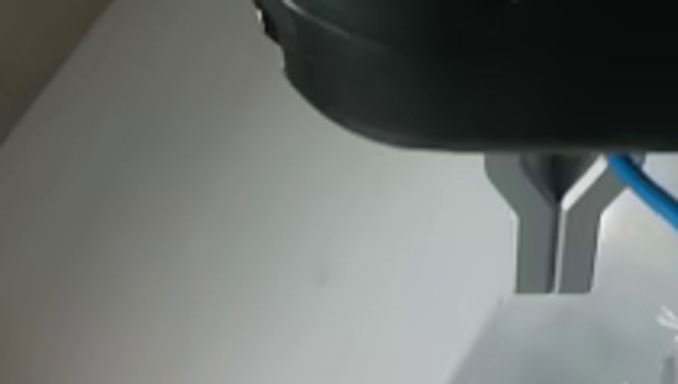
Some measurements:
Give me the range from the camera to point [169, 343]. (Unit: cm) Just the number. 151
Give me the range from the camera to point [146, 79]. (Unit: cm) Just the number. 206
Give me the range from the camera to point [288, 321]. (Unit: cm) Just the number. 138
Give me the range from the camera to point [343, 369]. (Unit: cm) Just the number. 125
